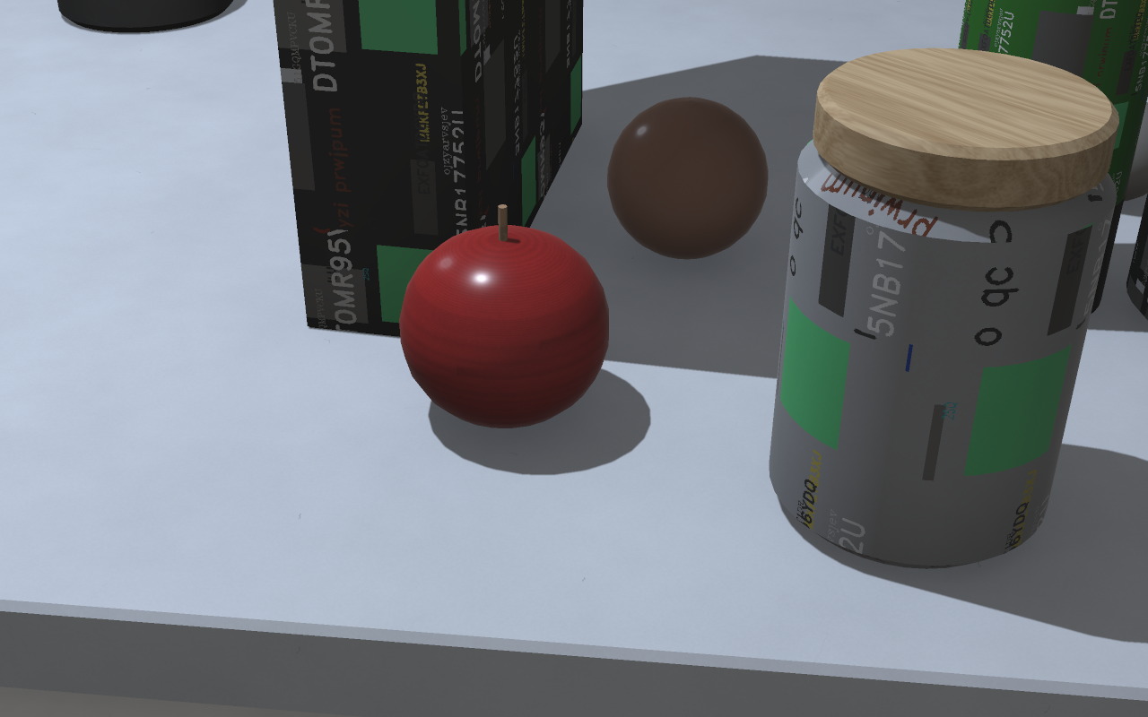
The distance from the camera to the surface at column 1085, row 523 is 379 mm.
The estimated depth of the ball at column 687, row 177 from the camera is 472 mm.
The depth at the jar at column 938, row 300 is 316 mm.
The surface at column 421, row 271 lies at roughly 399 mm from the camera.
The picture puts the surface at column 94, row 356 at a depth of 449 mm.
